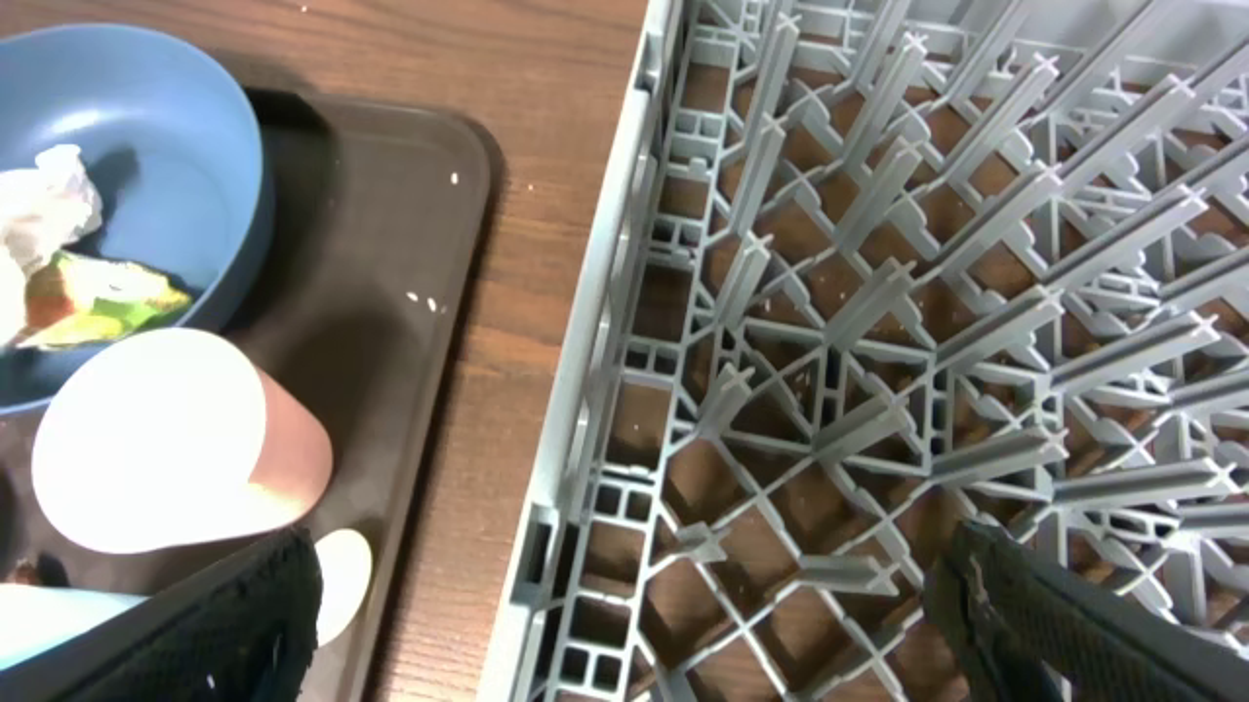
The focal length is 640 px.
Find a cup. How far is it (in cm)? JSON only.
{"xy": [184, 457], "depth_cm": 20.9}
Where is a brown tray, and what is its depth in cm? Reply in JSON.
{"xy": [379, 223], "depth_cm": 33.6}
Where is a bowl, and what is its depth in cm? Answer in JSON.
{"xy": [110, 88], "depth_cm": 33.6}
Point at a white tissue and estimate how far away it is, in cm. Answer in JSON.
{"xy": [49, 197], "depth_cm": 29.7}
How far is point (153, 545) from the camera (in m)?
0.21
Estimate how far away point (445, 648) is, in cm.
27.0
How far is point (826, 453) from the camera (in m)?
0.28
